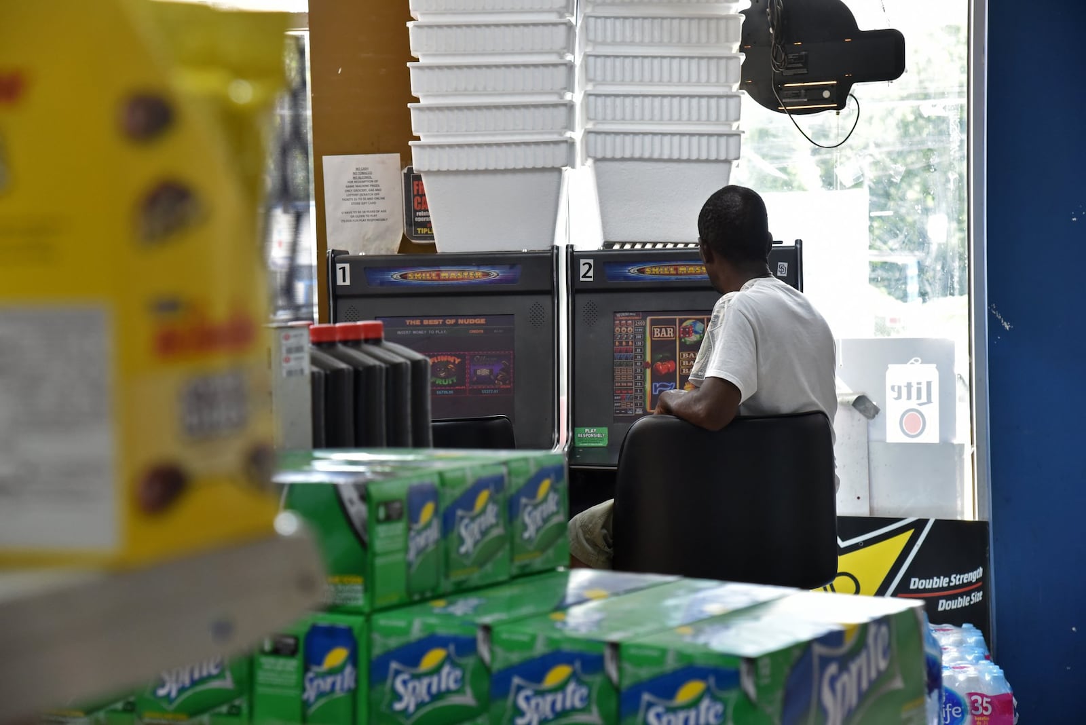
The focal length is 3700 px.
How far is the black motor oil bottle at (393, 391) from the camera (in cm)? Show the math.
Edge pixels: (353, 322), (410, 447)
Physical span ≈ 27.8 cm
Span in pixels = sqrt((410 - 353)^2 + (447 - 322)^2) = 137 px
Distance = focal length * physical span / span in pixels = 3700 * 27.8 / 137 = 750.8 cm
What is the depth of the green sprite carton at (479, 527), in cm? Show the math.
Edge pixels: (474, 461), (477, 587)
Physical span ≈ 20.7 cm
Span in pixels = sqrt((477 - 474)^2 + (587 - 461)^2) = 126 px
Distance = focal length * physical span / span in pixels = 3700 * 20.7 / 126 = 607.9 cm
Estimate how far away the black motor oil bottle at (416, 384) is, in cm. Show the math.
Edge pixels: (379, 321), (428, 447)
Physical span ≈ 28.2 cm
Span in pixels = sqrt((428 - 379)^2 + (447 - 321)^2) = 135 px
Distance = focal length * physical span / span in pixels = 3700 * 28.2 / 135 = 772.9 cm
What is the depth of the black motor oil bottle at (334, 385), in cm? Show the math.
Edge pixels: (325, 325), (345, 447)
Physical span ≈ 24.6 cm
Span in pixels = sqrt((345 - 325)^2 + (447 - 325)^2) = 124 px
Distance = focal length * physical span / span in pixels = 3700 * 24.6 / 124 = 734.0 cm
